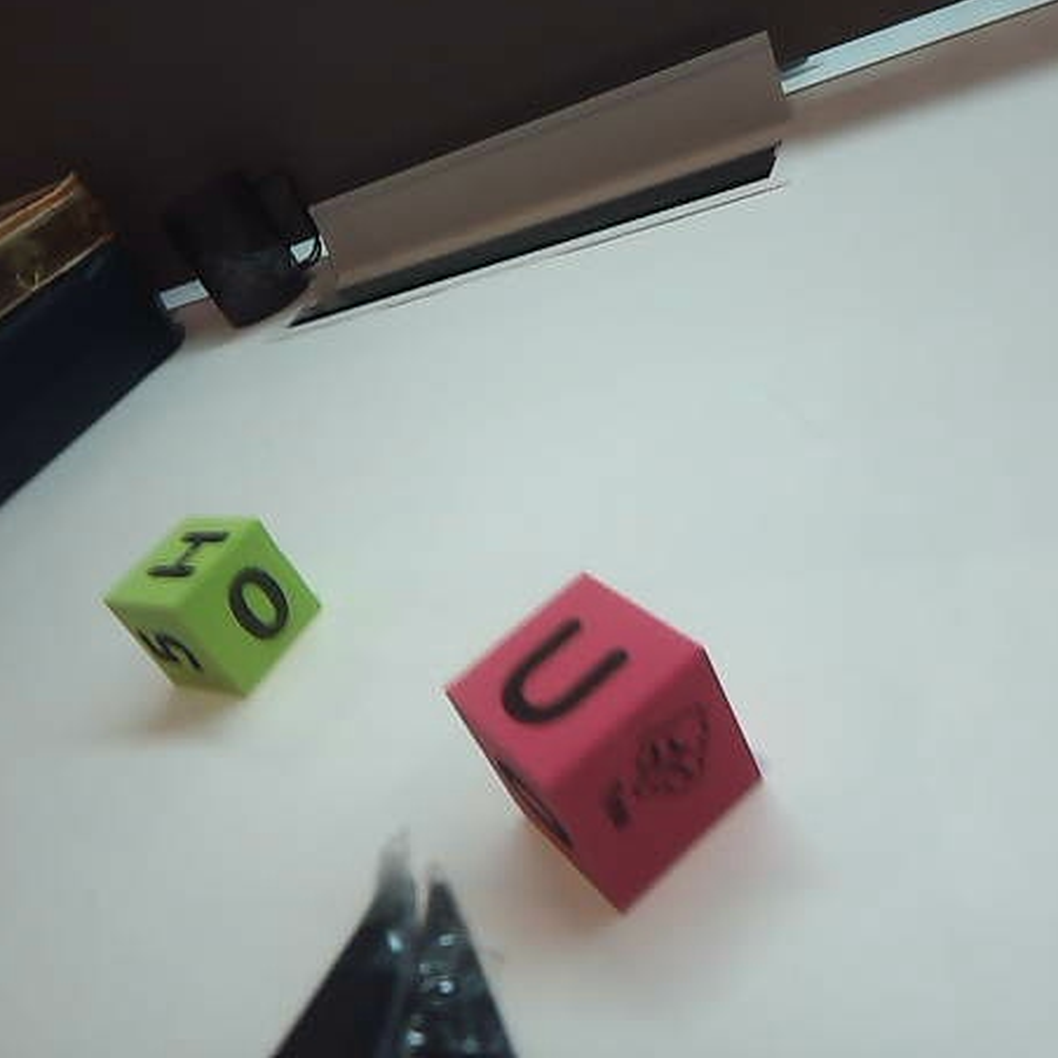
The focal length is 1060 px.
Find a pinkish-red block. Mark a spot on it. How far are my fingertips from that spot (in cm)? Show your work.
Where the fingertips would meet: at (418, 906), depth ≈ 9.6 cm
Pinkish-red block: at (601, 716), depth ≈ 25.1 cm
Forward = object depth - fingertip depth = 25.1 - 9.6 = 15.5 cm
Right of the fingertips ≈ 2.9 cm
Down from the fingertips ≈ 1.6 cm
Distance = sqrt(forward^2 + right^2 + down^2) = sqrt(15.5^2 + 2.9^2 + 1.6^2) = 15.8 cm
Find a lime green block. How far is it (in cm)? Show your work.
Position in the image: (214, 601)
Edge pixels: (162, 540), (272, 665)
Size in the image = sqrt((272 - 162)^2 + (665 - 540)^2) = 167 px
True size ≈ 7.1 cm
Depth = focal length * true size / size in the image = 1060 * 7.1 / 167 = 45.1 cm
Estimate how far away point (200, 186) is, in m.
0.89
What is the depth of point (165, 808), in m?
0.39
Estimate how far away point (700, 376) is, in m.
0.47
